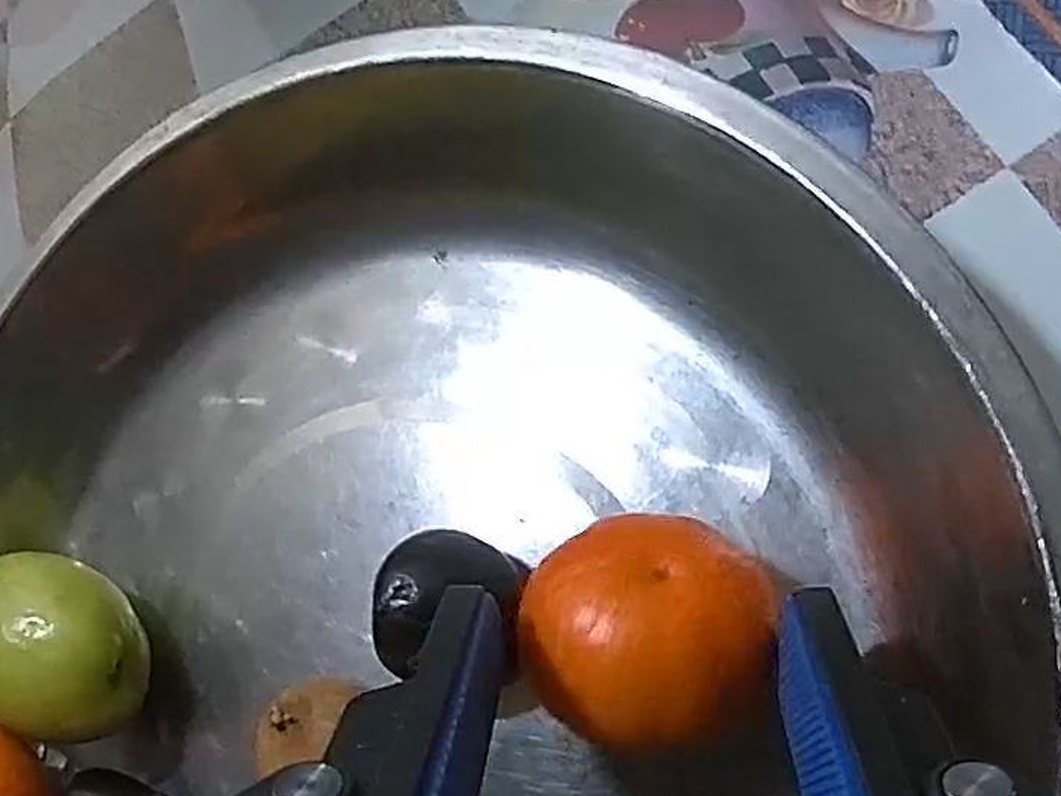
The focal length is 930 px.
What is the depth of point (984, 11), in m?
0.164
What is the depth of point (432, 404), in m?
0.172
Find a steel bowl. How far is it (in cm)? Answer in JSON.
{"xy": [497, 283], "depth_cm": 17.3}
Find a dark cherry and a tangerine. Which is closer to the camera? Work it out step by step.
Dark cherry: at (396, 622), depth ~ 13.8 cm
Tangerine: at (647, 629), depth ~ 11.5 cm
Comparison: 11.5 < 13.8
Closer to the camera: tangerine
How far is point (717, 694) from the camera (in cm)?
11.5
